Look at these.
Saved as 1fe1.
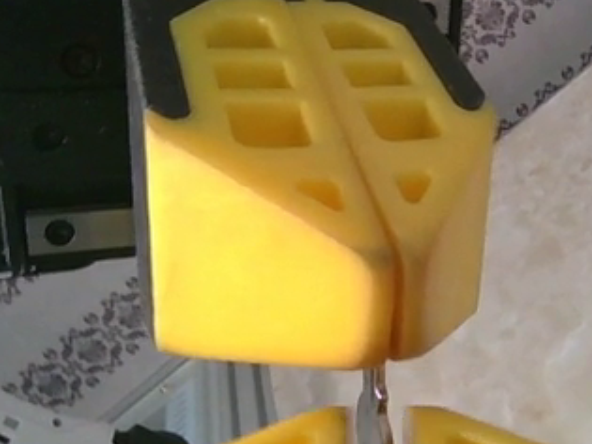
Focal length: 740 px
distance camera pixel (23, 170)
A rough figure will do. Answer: Around 6in.
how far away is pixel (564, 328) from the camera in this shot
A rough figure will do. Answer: Around 19in.
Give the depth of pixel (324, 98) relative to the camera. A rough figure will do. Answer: Around 4in.
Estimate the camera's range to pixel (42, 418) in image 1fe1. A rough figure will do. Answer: Around 18in.
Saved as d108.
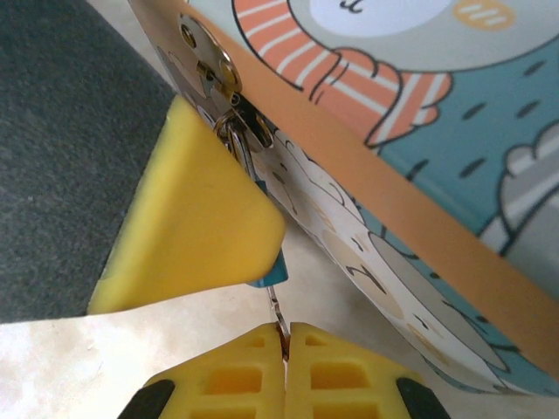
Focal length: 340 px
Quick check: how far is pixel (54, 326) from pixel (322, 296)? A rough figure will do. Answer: Around 4in.
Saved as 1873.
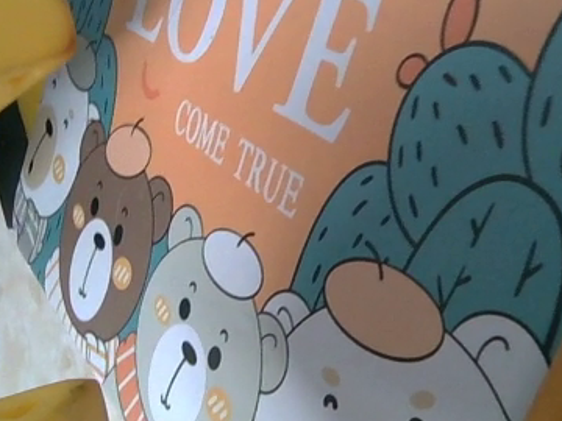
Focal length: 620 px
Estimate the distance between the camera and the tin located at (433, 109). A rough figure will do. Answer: Around 3in.
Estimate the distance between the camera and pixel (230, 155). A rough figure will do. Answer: Around 5in.
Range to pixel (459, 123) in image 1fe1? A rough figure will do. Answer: Around 4in.
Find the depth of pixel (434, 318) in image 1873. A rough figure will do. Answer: Around 3in.
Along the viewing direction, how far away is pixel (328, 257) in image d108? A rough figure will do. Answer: Around 5in.
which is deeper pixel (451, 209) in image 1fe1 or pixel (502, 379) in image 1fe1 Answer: Pixel (502, 379) in image 1fe1.
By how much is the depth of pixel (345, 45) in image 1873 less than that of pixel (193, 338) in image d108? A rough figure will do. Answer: 1in.
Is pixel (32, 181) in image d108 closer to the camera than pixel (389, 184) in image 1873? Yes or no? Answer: Yes.
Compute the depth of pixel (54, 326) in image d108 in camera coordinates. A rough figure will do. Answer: Around 5in.
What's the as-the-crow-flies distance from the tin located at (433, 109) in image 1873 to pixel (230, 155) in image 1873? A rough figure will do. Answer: Around 2in.
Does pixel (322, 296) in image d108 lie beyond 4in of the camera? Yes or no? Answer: Yes.
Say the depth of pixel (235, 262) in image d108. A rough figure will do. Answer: Around 3in.
